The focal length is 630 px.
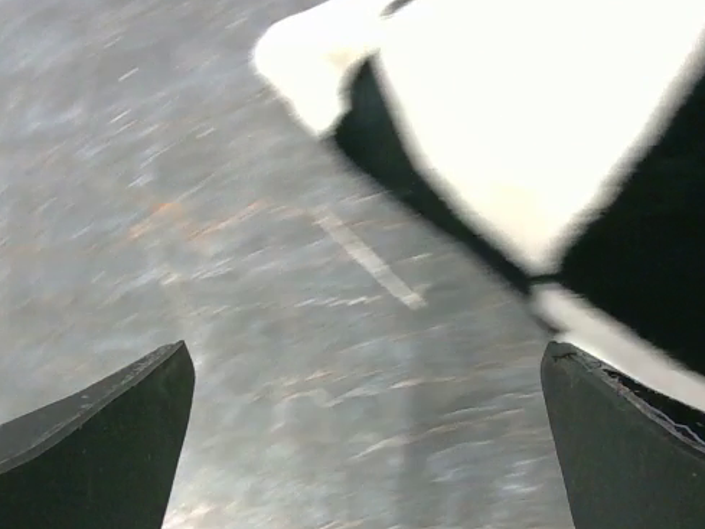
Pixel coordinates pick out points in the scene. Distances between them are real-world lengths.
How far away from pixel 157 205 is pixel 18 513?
0.247m

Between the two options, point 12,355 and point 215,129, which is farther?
point 215,129

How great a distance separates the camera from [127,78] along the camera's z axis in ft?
1.129

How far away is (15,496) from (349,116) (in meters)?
0.230

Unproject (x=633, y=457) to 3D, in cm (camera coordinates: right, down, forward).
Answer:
(4.4, 3.0, 9.5)

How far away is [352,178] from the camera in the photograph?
0.989 ft

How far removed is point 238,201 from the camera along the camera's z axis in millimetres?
305

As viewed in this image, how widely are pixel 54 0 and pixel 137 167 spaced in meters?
0.136

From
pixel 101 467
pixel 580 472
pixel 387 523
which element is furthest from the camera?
pixel 387 523

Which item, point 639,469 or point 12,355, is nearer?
point 639,469

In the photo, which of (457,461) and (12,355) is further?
(12,355)

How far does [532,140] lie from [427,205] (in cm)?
10.7

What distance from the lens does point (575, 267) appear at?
176 mm

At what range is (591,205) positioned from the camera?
16.0cm

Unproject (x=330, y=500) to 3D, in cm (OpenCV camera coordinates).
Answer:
(-0.9, 9.5, 24.7)

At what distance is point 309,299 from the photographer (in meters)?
0.281

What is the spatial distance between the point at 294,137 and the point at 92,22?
14.9cm

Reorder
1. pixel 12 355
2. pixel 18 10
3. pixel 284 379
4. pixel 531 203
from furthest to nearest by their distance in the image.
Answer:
1. pixel 18 10
2. pixel 12 355
3. pixel 284 379
4. pixel 531 203

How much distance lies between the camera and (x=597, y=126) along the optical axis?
0.495 feet

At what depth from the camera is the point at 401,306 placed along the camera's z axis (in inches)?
10.76

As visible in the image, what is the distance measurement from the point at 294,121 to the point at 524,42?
16.7cm

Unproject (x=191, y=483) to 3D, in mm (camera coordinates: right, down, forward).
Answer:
(-67, 91, 258)

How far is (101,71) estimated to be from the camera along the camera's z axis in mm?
349
